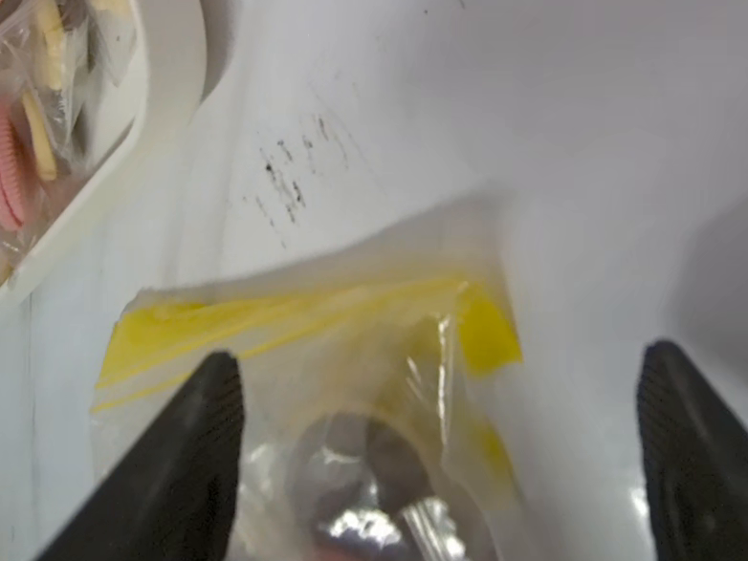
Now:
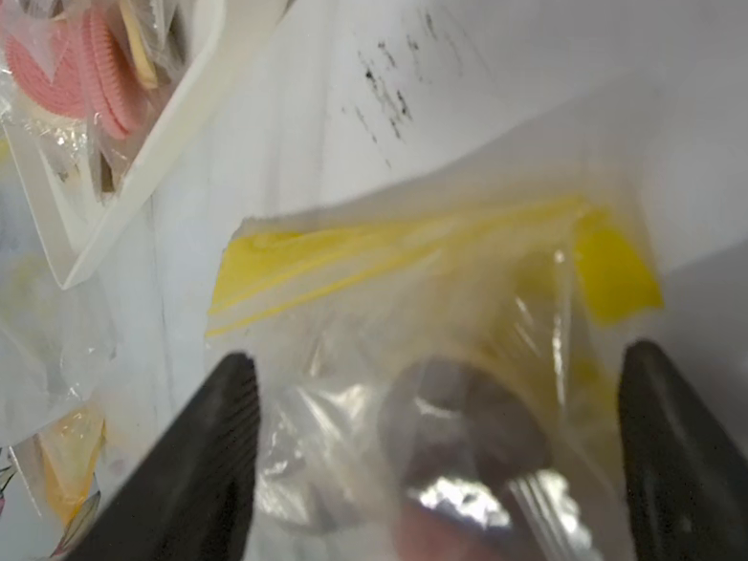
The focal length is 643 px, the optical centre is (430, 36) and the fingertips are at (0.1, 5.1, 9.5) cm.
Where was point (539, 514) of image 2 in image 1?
[424, 534]
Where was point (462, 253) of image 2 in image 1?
[366, 320]
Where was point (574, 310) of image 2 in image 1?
[454, 367]
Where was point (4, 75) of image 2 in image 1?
out of view
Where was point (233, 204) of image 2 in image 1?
[125, 287]
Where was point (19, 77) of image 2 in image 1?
out of view
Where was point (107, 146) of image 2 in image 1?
out of view
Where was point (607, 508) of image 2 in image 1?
[481, 526]
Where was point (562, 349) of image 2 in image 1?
[446, 400]
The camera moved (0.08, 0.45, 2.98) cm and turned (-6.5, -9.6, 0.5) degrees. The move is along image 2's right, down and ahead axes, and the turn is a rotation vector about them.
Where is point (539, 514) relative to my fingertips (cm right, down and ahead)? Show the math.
Same point in image 1: (424, 534)
Lens distortion: small
With the camera's turn undone = (424, 534) rotated by (6.5, 9.6, -0.5) degrees = (533, 431)
Parallax in y = 431 - 514 = -83 px
Pixels from centre = 431 - 36 = 395 px
Depth = (focal length · move down - pixels from centre · move ahead) / parallax = (643 · 0.45 - 395 · 2.98) / (-83) = (289.35 - 1177.1) / (-83) = -887.75 / (-83) = 10.7 cm
Right of the camera ≈ 1.8 cm
Down from the camera ≈ 7.4 cm
From the fingertips = (right, down, depth) - fingertips = (1.8, 7.4, 10.7) - (0.1, 5.1, 9.5) = (1.7, 2.3, 1.2) cm
Between the fingers? no
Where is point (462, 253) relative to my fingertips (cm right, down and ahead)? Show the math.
Same point in image 1: (366, 320)
Lens distortion: small, but non-square pixels can throw off triangulation
Depth by eye ≈ 11.4 cm
Right of the camera ≈ 0.6 cm
Down from the camera ≈ 3.6 cm
From the fingertips = (right, down, depth) - fingertips = (0.6, 3.6, 11.4) - (0.1, 5.1, 9.5) = (0.5, -1.5, 1.9) cm
Between the fingers? no
